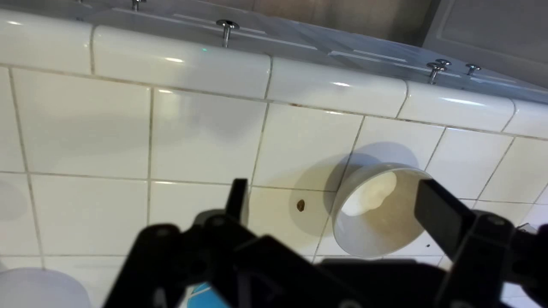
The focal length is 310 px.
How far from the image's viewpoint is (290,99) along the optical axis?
1.059 ft

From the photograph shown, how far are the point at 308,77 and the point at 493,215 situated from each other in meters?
0.23

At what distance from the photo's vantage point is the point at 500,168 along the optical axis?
433 millimetres

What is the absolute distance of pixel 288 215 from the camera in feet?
1.30

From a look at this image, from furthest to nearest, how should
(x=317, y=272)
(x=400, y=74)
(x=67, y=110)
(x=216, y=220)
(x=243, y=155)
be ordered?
(x=400, y=74), (x=243, y=155), (x=67, y=110), (x=216, y=220), (x=317, y=272)

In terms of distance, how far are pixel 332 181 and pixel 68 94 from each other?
28.8 centimetres

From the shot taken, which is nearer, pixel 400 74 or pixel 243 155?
pixel 243 155

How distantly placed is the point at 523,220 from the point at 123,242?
588 mm

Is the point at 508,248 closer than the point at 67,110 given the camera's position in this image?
Yes

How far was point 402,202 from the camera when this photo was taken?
39.0 cm

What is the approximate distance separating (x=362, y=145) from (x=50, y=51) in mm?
316

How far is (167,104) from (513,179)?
1.557 ft

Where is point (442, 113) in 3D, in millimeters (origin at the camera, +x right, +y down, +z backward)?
(197, -48, -369)

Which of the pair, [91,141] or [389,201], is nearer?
[91,141]

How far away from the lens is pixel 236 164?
34.7cm

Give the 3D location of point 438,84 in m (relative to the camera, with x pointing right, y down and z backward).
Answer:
(0.192, -0.083, -0.371)

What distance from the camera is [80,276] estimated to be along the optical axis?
0.38 m

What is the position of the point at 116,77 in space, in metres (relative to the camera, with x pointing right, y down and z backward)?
(-0.140, -0.068, -0.278)

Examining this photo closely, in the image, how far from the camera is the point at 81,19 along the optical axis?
26.9 cm

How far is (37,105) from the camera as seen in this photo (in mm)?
277

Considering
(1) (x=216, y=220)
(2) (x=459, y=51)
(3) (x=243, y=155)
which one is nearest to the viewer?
(1) (x=216, y=220)

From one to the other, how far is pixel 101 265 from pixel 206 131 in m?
0.22

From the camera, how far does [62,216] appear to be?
335 millimetres
